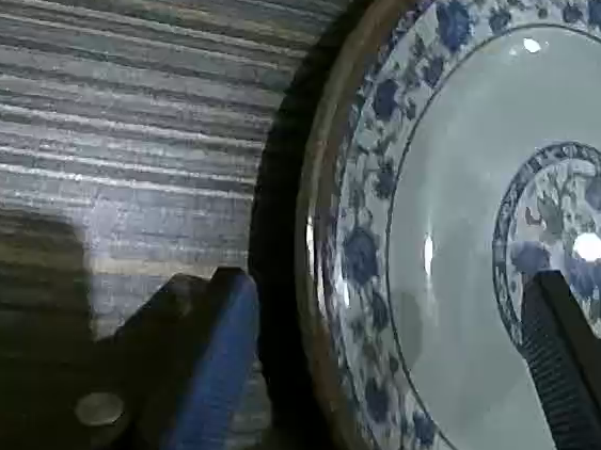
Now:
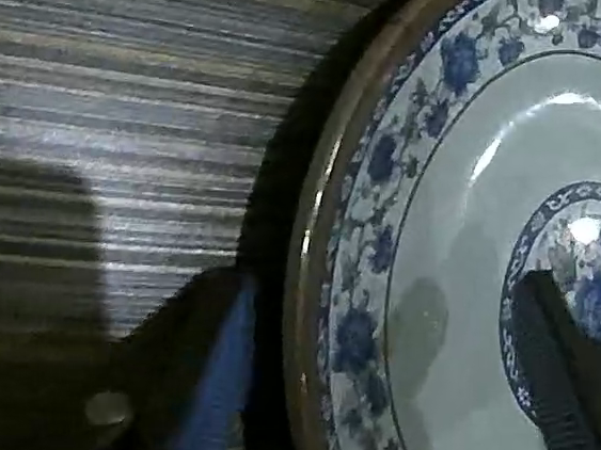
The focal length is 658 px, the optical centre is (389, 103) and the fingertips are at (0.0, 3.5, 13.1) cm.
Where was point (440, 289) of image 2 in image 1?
[437, 221]
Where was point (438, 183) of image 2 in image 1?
[435, 128]
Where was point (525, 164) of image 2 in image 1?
[515, 120]
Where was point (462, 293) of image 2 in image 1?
[458, 227]
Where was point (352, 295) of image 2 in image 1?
[358, 213]
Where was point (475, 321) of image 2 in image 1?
[470, 256]
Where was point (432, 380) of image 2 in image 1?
[430, 303]
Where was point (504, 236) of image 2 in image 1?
[496, 181]
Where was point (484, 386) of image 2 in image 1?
[479, 320]
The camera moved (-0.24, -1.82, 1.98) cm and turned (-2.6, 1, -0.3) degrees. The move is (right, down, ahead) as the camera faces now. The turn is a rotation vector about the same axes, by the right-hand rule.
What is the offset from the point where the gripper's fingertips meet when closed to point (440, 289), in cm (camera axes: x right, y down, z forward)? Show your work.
Match in image 1: (437, 221)
Lens distortion: small
Corrected for the turn = (437, 221) rotated by (2.6, -1, 0.3) degrees = (425, 191)
Shift in y = 191 - 289 = -98 px
Pixels from centre = 191 - 103 = 88 px
Depth = (focal length × move down - pixels from centre × move ahead) / shift = (658 × (-1.82) - 88 × 1.98) / (-98) = (-1197.56 - 174.24) / (-98) = -1371.8 / (-98) = 14.0 cm
Right of the camera = (x - centre x) × depth / focal length = (440 - 389) × 14.0 / 658 = 1.1 cm
Down from the camera = (y - centre y) × depth / focal length = (289 - 103) × 14.0 / 658 = 4.0 cm
From the fingertips = (right, down, depth) - fingertips = (1.1, 4.0, 14.0) - (0.0, 3.5, 13.1) = (1.1, 0.5, 0.9) cm
Between the fingers? maybe
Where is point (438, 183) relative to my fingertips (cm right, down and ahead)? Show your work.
Match in image 1: (435, 128)
Lens distortion: small
Corrected for the turn = (435, 128) rotated by (2.6, -1, 0.3) degrees = (423, 98)
Shift in y = 98 - 183 = -85 px
Pixels from centre = 98 - 103 = -5 px
Depth = (focal length × move down - pixels from centre × move ahead) / shift = (658 × (-1.82) - (-5) × 1.98) / (-85) = (-1197.56 - (-9.9)) / (-85) = -1187.66 / (-85) = 14.0 cm
Right of the camera = (x - centre x) × depth / focal length = (438 - 389) × 14.0 / 658 = 1.0 cm
Down from the camera = (y - centre y) × depth / focal length = (183 - 103) × 14.0 / 658 = 1.7 cm
From the fingertips = (right, down, depth) - fingertips = (1.0, 1.7, 14.0) - (0.0, 3.5, 13.1) = (1.0, -1.8, 0.9) cm
Between the fingers? maybe
